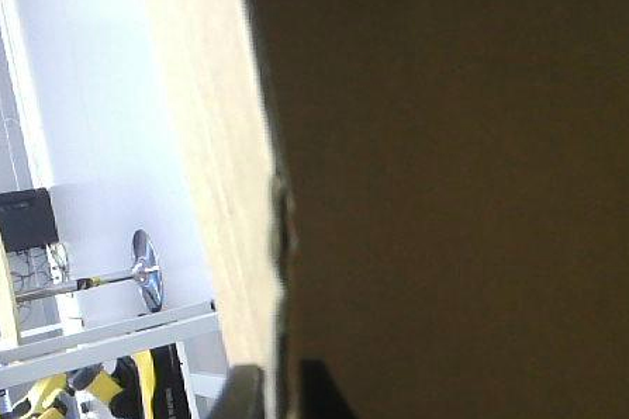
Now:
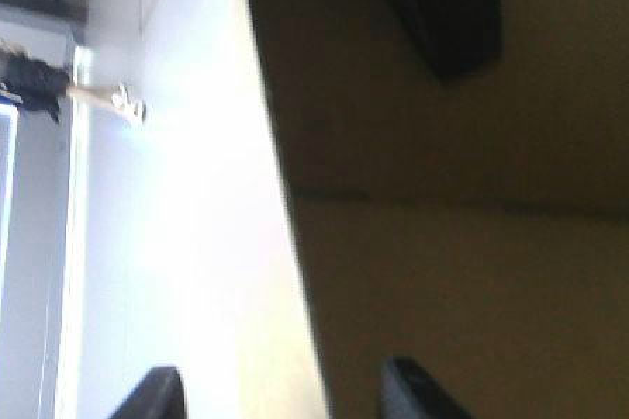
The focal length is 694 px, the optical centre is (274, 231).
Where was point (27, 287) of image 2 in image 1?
out of view
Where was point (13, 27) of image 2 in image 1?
out of view
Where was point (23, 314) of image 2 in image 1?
out of view
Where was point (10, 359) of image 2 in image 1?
out of view
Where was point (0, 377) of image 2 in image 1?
out of view
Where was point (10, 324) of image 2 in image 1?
out of view
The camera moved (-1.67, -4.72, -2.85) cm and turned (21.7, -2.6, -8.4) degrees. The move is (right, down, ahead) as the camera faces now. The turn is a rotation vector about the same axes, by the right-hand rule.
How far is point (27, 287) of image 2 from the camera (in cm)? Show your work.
Match in image 1: out of view, so can't triangulate
Estimated depth ≈ 488.1 cm
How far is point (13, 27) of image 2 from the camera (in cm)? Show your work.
Match in image 1: out of view, so can't triangulate
Estimated depth ≈ 353.0 cm
